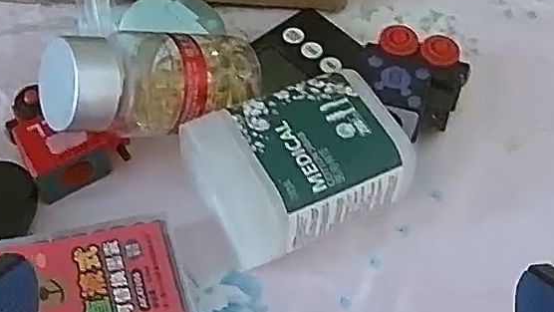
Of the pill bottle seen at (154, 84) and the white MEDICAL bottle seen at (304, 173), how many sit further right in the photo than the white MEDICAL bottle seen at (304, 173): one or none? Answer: none
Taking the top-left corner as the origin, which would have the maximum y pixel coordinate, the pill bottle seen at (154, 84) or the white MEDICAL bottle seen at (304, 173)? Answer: the white MEDICAL bottle
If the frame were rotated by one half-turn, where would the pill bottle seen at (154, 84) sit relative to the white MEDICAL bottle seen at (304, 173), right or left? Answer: right
